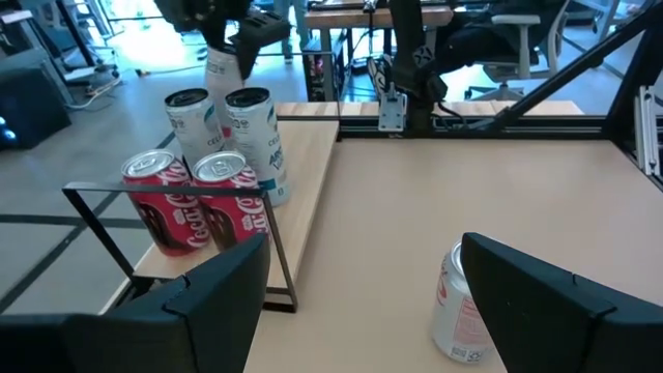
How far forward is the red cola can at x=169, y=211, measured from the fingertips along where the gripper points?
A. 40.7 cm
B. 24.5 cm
B
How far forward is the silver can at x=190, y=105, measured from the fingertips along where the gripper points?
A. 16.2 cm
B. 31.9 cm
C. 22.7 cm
B
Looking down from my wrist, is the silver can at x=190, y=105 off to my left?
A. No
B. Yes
B
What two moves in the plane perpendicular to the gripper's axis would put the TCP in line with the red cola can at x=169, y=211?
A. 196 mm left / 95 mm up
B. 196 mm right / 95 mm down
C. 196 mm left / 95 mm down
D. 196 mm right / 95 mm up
C
